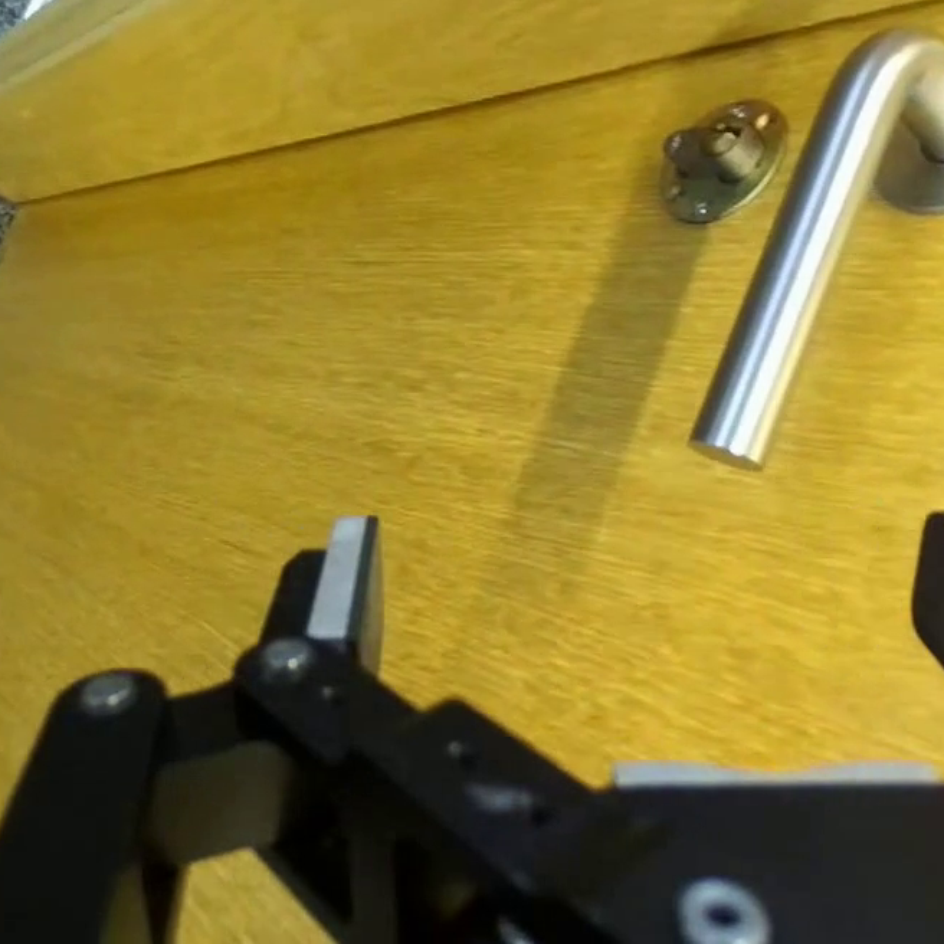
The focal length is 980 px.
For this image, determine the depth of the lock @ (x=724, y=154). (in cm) approx. 33.0 cm
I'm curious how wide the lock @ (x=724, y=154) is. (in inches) approx. 1.3 in
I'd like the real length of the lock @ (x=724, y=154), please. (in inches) approx. 1.9 in
